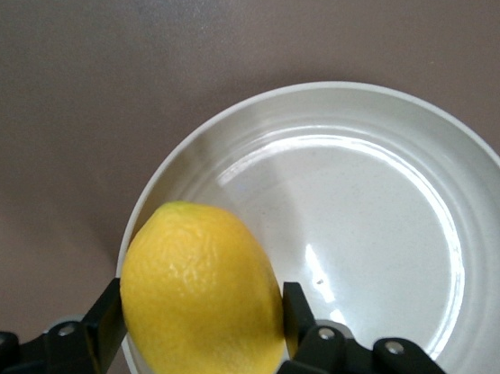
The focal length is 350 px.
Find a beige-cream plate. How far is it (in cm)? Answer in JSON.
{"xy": [478, 225], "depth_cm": 17.0}
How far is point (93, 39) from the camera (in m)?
0.177
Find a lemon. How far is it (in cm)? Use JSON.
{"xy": [201, 296], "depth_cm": 12.1}
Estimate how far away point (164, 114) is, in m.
0.180
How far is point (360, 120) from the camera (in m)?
0.165
